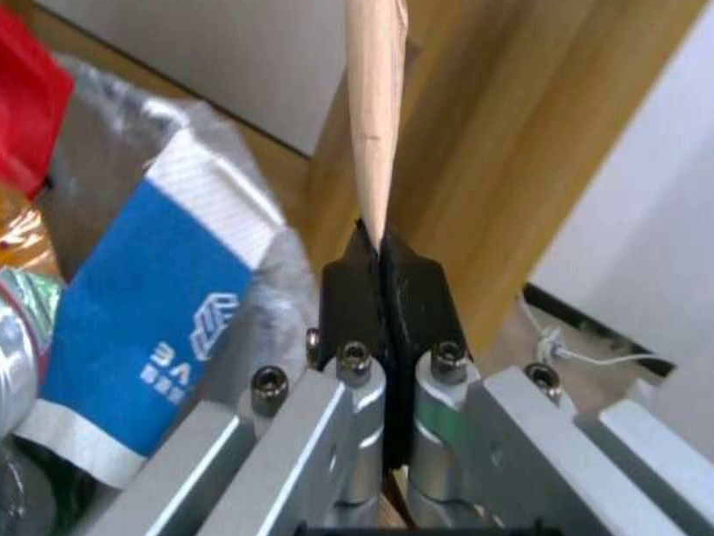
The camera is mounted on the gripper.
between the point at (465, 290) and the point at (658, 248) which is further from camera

The point at (658, 248) is further away.

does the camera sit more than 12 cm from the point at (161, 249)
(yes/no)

Yes

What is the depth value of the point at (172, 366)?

Its depth is about 15.2 cm.

